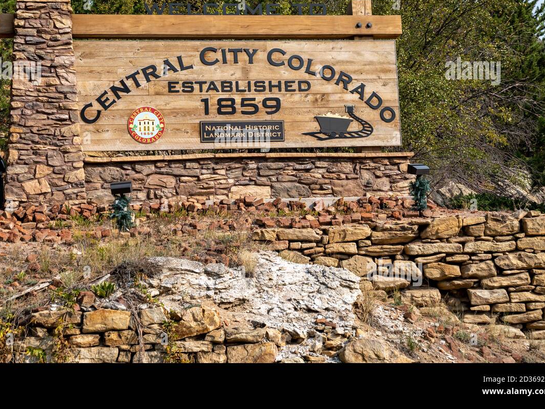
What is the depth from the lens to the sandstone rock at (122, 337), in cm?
682.0
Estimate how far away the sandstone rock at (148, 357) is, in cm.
674.6
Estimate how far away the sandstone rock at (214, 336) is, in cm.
688.7
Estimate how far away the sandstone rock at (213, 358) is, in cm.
681.2
